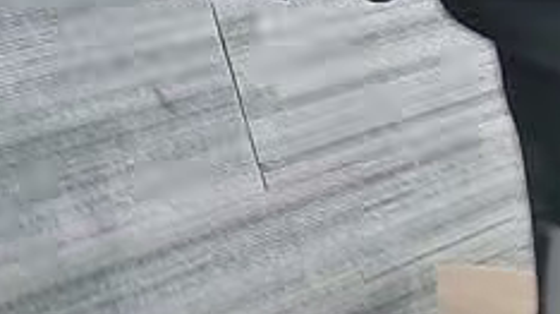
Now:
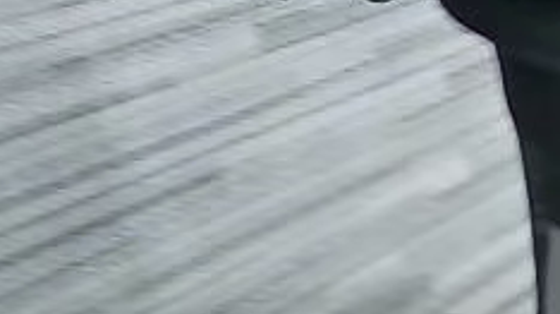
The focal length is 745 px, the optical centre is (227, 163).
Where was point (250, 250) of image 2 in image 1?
[504, 209]
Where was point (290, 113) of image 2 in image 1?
hidden
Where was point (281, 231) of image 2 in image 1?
hidden
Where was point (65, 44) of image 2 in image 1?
[362, 18]
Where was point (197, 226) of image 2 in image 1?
[461, 182]
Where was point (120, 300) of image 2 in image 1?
[401, 240]
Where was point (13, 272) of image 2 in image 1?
[321, 205]
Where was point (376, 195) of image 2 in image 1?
out of view
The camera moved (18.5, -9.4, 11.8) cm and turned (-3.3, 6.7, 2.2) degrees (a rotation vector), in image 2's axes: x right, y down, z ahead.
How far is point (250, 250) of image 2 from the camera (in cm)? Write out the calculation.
Same point in image 1: (504, 209)
Lens distortion: small
Corrected for the turn = (504, 209) rotated by (3.3, -6.7, -2.2) degrees = (409, 156)
Shift in x = 409 − 250 = 159 px
Pixels from centre = 409 − 227 = 182 px
Depth = (focal length × move right − pixels from centre × move ahead) ÷ shift = (745 × 18.5 − 182 × 11.8) ÷ 159 = (13782.5 − 2147.6) ÷ 159 = 11634.9 ÷ 159 = 73.2 cm
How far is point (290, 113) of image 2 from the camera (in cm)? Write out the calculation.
Same point in image 1: hidden, so can't triangulate
Depth by eye ≈ 77.3 cm
